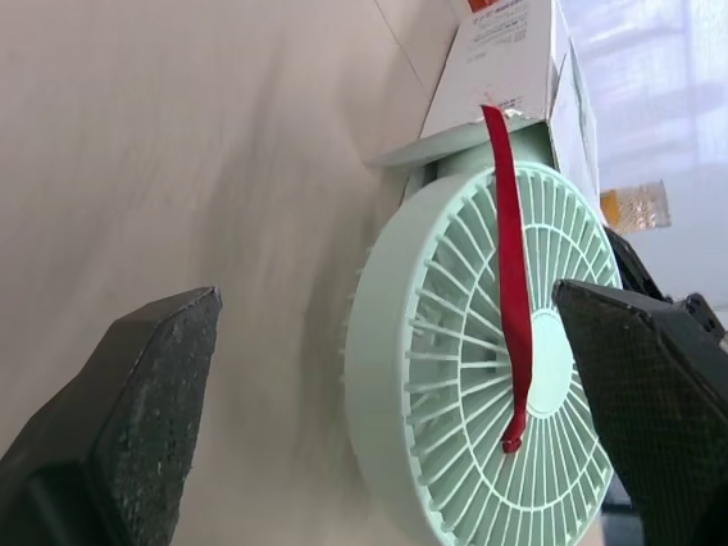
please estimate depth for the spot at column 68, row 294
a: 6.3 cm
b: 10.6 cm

b

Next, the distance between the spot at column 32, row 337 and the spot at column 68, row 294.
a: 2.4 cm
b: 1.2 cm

b

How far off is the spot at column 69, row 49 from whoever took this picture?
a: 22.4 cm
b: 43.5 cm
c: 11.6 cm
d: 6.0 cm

c

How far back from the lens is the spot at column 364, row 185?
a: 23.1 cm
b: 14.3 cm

a

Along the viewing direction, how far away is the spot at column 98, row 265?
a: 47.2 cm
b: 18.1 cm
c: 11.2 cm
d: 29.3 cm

c

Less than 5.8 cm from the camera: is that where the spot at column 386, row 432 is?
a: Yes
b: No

b

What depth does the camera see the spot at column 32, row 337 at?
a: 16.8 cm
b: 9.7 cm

b

